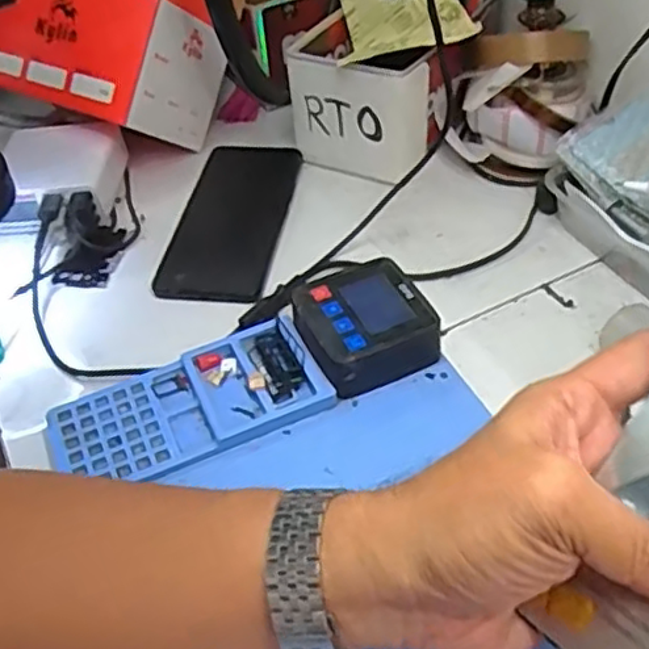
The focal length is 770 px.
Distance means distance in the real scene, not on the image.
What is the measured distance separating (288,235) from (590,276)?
204 mm

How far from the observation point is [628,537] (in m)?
0.232

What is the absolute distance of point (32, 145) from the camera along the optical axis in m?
0.577

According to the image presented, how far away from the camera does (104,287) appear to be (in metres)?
0.527

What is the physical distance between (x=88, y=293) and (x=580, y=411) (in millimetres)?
359

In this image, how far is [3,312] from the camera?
1.635ft

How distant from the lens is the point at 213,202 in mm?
563

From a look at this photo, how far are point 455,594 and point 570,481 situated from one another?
5.4 centimetres

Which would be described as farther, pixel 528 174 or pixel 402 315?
pixel 528 174

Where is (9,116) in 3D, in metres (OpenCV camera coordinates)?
(-0.283, -0.187, 0.685)

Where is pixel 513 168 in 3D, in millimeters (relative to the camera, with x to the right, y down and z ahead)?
(142, -117, 574)

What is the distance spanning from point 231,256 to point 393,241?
0.370ft

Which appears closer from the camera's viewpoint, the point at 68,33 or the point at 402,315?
the point at 402,315

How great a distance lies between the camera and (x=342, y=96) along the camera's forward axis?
544 mm

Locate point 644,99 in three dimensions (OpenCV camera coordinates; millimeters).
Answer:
(221, -156, 526)

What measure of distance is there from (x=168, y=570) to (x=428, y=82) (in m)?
0.394

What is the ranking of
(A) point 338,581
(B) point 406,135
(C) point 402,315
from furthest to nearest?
1. (B) point 406,135
2. (C) point 402,315
3. (A) point 338,581

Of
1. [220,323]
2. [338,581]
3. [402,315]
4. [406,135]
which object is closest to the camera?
[338,581]

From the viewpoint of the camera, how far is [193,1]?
2.225 ft

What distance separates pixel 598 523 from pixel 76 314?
38.4cm

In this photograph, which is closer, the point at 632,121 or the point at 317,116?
the point at 632,121

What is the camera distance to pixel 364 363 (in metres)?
0.416

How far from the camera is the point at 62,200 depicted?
1.772 feet
